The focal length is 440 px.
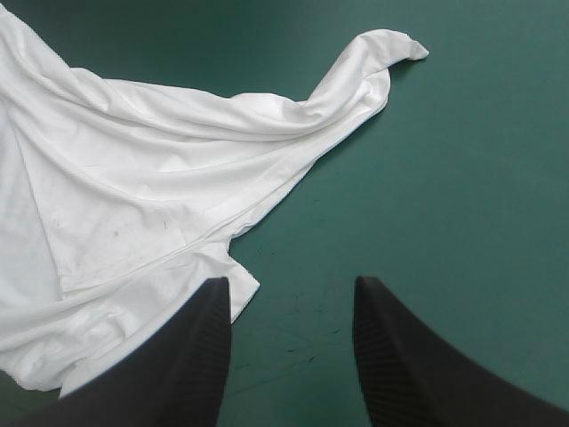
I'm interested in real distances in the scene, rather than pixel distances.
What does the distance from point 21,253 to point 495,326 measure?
450mm

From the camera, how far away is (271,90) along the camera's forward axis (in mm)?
501

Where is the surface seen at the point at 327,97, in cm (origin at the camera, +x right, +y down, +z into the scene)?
(4.7, -10.3, 47.3)

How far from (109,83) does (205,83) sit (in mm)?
115

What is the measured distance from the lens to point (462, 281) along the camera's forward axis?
39.8cm

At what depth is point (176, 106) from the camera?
499 millimetres

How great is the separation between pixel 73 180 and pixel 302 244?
255 millimetres

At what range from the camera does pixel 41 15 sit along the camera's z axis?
576 millimetres

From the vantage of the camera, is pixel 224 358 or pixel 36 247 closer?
pixel 224 358

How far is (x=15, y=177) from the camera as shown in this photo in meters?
0.47

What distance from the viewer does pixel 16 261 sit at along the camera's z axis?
1.436 feet

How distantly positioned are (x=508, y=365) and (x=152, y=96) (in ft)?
1.46

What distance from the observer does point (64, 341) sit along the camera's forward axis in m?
0.40

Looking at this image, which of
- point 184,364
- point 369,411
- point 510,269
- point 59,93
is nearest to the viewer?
point 184,364

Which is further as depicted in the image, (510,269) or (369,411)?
(510,269)

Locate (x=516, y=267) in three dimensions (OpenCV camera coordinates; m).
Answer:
(0.210, 0.067, 0.399)

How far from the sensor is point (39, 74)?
1.703ft

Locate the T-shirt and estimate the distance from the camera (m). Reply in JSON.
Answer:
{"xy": [160, 196], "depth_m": 0.458}
